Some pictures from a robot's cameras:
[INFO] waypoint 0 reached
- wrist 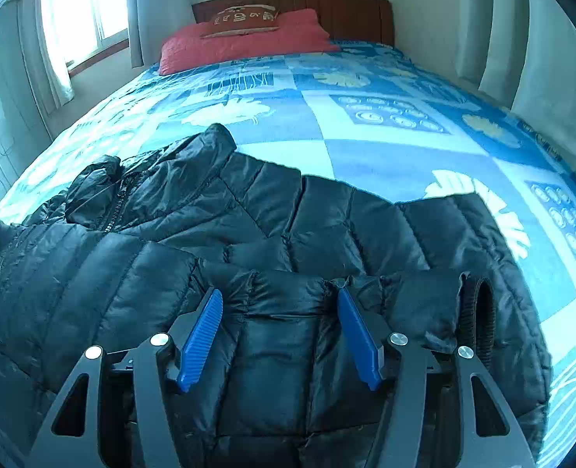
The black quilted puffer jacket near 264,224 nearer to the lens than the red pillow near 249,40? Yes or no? Yes
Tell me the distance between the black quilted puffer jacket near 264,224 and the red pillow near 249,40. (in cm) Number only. 99.8
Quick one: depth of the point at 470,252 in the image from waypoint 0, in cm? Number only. 12.2
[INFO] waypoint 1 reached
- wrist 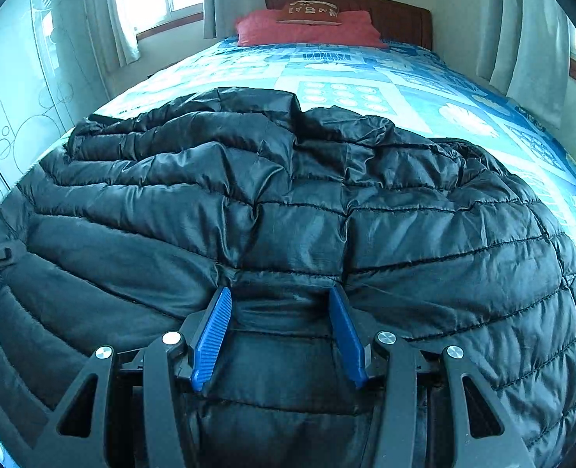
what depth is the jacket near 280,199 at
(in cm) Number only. 14.0
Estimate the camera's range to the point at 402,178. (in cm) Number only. 15.9
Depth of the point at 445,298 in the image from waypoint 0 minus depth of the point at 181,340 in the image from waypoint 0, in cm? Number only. 3.7
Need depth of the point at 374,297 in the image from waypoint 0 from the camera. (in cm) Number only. 11.7
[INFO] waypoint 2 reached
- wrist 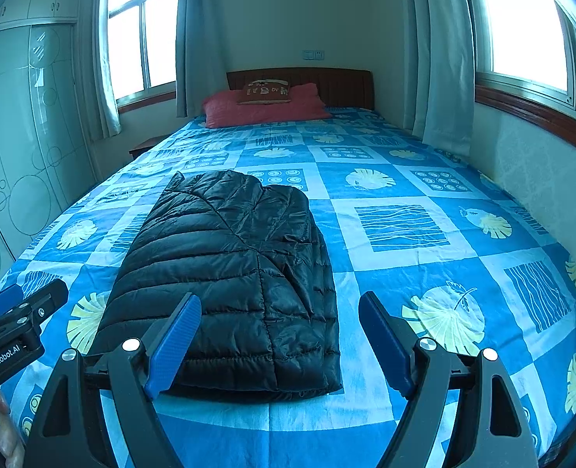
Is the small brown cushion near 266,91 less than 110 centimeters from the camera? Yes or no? No
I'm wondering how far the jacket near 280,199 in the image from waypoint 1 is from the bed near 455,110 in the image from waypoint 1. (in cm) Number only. 44.0
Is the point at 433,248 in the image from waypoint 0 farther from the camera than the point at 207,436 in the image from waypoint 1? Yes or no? Yes
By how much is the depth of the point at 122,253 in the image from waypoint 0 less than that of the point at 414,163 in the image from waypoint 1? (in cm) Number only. 3.8
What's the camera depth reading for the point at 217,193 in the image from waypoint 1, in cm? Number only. 13.4
